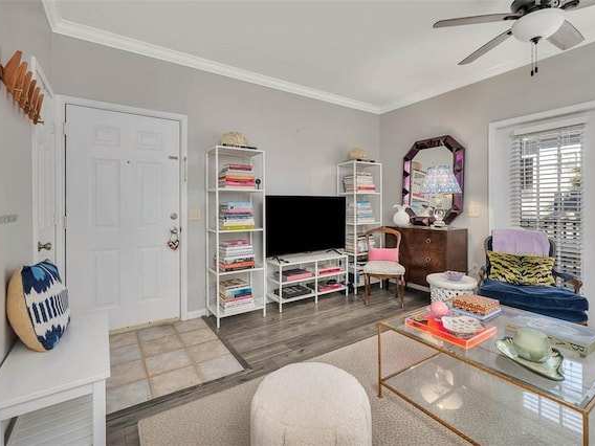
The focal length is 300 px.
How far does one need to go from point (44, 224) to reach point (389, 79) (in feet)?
11.9

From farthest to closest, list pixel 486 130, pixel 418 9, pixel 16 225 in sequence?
pixel 486 130 > pixel 418 9 > pixel 16 225

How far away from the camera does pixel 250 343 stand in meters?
2.57

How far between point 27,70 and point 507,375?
2958 millimetres

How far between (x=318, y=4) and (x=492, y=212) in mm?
2740

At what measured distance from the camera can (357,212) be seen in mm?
4016

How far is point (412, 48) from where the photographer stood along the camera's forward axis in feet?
9.41

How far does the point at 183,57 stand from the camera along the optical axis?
3.01 meters

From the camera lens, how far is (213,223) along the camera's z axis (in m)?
3.25

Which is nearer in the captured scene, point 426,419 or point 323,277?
point 426,419

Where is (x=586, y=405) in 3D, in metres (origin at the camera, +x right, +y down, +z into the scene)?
(1.06, 0.67, 1.08)

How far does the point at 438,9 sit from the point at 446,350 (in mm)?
2440

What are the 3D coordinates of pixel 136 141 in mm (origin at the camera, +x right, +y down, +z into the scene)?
(-1512, -766, 2876)

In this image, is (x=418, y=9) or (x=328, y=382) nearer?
(x=328, y=382)

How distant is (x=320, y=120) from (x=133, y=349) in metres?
3.26

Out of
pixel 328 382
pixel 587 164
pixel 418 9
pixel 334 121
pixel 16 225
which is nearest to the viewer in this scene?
pixel 328 382

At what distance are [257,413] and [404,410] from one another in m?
0.97

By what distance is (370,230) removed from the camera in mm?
4046

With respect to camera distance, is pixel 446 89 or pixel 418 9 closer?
pixel 418 9

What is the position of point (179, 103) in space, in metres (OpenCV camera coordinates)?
(-1.18, -1.20, 3.04)

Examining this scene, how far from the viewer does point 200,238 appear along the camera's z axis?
3.18 m

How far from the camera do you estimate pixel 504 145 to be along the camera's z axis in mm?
3303

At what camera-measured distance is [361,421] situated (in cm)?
116
